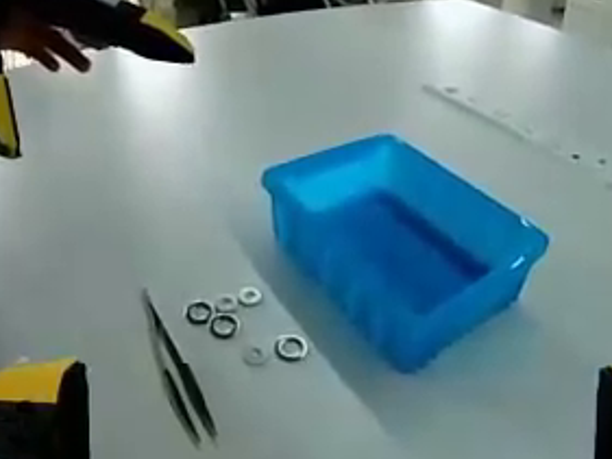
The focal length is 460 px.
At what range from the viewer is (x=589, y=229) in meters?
0.346

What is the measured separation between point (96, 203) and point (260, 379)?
0.226 m

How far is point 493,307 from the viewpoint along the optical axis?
10.54 inches

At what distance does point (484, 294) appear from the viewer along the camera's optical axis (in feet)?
0.789

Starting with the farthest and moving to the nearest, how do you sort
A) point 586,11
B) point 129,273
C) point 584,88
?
1. point 586,11
2. point 584,88
3. point 129,273

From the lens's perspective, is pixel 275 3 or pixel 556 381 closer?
pixel 556 381

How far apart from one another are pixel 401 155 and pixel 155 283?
8.32 inches

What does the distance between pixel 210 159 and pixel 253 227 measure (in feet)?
0.370

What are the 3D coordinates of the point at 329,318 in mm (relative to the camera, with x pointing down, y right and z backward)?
(57, 14, -287)

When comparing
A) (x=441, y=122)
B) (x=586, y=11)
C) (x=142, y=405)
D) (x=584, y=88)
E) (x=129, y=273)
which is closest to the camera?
(x=142, y=405)

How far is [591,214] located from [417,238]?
177mm

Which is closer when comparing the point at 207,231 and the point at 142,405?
the point at 142,405

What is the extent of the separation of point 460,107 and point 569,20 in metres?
2.343

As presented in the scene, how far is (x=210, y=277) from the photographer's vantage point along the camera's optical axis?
0.315m

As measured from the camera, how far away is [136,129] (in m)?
0.484

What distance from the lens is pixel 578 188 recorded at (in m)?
0.396

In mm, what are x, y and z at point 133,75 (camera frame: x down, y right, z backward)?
(-220, -259, -620)

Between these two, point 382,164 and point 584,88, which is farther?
point 584,88

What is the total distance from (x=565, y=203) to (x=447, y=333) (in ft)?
0.731

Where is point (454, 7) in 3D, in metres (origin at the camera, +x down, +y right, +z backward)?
(-0.561, 0.374, -1.029)

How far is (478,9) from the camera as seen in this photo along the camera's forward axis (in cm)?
102.0

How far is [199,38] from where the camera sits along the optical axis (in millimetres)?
757

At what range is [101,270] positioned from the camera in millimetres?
315
